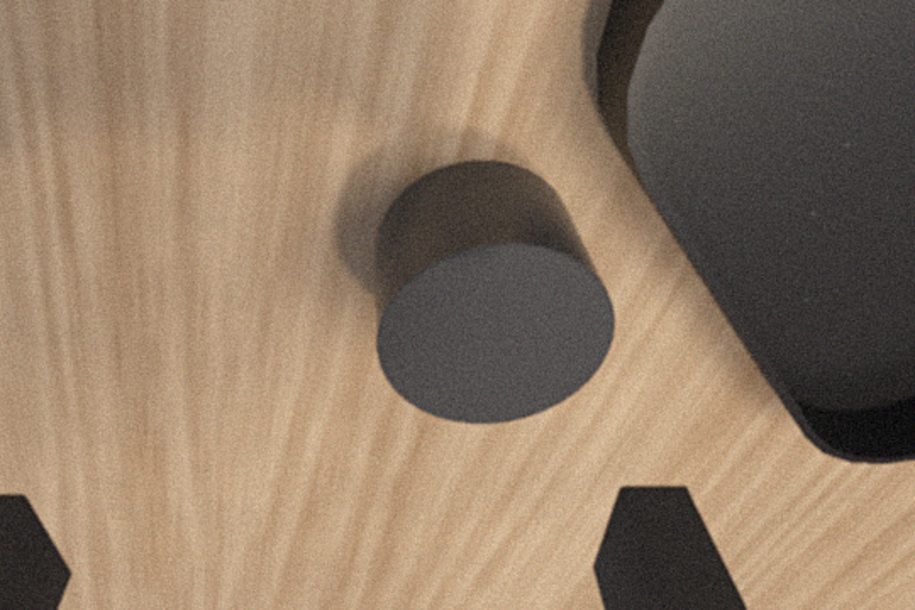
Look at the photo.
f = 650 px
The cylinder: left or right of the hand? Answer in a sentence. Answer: In the photo, the cylinder is found to the right of the gripper.
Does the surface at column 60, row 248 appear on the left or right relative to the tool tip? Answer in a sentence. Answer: To center on the surface at column 60, row 248, the arm must translate left.
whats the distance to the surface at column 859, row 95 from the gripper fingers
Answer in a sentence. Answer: The Euclidean distance from the gripper fingertips to the surface at column 859, row 95 is 7 in.
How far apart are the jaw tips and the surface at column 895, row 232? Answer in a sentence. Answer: The surface at column 895, row 232 is located 8 in from the end effector's fingertips.
